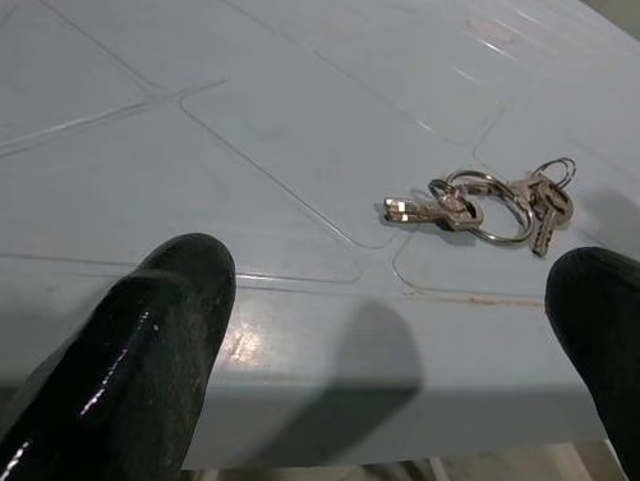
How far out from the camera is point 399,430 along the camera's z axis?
0.480 ft

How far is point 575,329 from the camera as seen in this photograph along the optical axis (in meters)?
0.091

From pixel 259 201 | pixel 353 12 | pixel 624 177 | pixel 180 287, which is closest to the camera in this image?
pixel 180 287

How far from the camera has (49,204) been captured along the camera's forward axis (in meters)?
0.147

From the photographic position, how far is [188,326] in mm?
81

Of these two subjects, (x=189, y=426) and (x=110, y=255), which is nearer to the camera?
(x=189, y=426)

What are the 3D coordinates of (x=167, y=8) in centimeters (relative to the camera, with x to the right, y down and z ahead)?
(-8.2, -12.6, 28.7)

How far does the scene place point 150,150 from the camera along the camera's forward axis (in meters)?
0.180

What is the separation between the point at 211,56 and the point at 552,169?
18.2 cm

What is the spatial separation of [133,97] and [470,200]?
13.6 centimetres

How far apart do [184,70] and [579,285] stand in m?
0.197

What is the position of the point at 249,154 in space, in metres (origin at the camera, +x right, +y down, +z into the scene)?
(-0.025, -0.032, 0.197)

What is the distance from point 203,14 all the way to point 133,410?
0.277m

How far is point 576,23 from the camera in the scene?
26.79 inches

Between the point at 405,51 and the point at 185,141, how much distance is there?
8.49 inches

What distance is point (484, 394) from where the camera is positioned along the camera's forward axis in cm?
14.5

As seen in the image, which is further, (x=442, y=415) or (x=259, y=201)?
(x=259, y=201)

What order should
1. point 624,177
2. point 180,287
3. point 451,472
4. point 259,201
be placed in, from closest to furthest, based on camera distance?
point 180,287 < point 259,201 < point 624,177 < point 451,472

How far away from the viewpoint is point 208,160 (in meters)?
0.186

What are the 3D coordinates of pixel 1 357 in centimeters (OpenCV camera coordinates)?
(-6.4, 2.3, 11.1)

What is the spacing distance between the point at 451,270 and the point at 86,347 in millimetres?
133

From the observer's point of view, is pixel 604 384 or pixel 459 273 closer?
pixel 604 384

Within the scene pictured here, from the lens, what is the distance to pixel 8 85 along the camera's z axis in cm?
18.7
